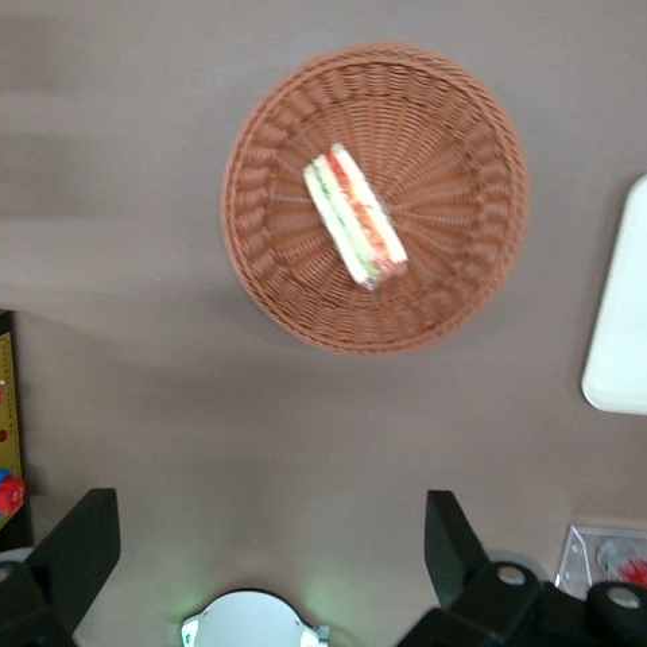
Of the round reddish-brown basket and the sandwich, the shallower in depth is the sandwich.
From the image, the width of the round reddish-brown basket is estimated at 11.4 in.
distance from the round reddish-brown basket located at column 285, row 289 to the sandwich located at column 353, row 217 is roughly 5.0 in
